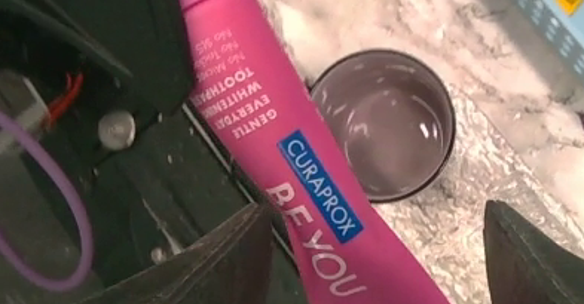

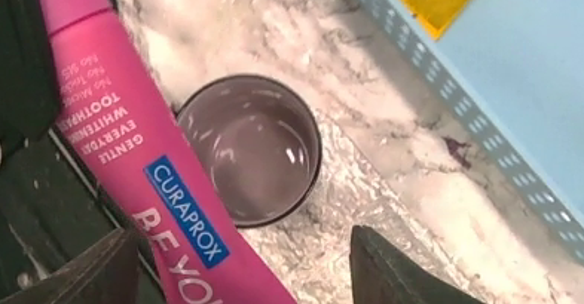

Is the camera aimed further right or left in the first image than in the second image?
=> left
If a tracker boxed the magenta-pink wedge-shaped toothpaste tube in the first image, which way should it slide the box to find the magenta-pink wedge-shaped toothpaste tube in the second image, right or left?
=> left
